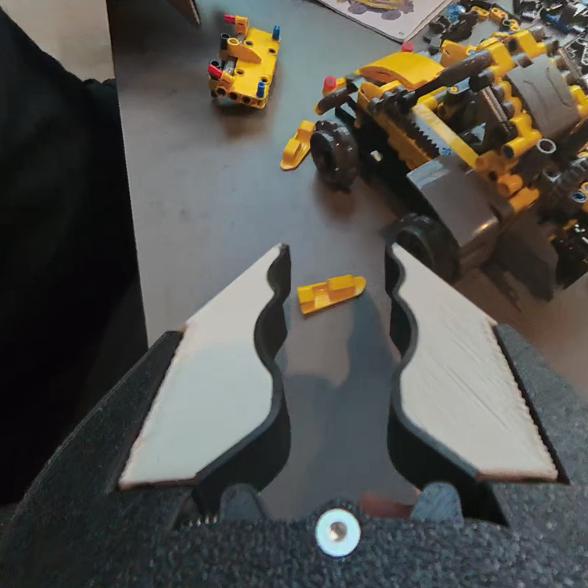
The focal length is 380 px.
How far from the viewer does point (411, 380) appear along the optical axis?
78mm

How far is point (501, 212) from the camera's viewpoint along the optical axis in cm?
16.2

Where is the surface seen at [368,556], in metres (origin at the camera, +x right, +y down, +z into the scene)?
(0.010, 0.034, 0.049)

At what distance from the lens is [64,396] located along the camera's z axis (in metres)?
0.294

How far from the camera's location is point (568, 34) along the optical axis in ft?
0.951

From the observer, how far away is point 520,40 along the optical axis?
5.99 inches

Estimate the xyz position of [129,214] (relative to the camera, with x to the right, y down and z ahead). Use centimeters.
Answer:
(-12.9, -6.4, 33.1)

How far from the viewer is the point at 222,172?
251mm

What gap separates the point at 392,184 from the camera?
214 mm

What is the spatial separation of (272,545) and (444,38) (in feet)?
1.177

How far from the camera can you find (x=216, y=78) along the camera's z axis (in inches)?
10.24

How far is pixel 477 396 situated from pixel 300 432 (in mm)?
123

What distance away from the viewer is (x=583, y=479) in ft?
0.187

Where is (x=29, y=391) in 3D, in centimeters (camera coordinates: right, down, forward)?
(-17.5, 6.6, 28.7)
